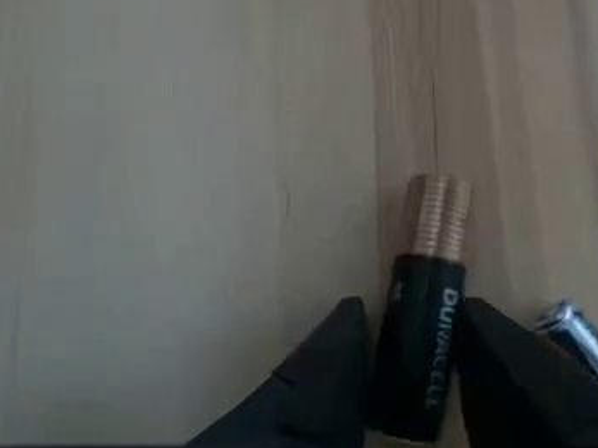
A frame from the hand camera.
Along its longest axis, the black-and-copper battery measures 1.9 inches.
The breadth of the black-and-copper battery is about 0.5 inches.
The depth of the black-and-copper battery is 3.9 inches.
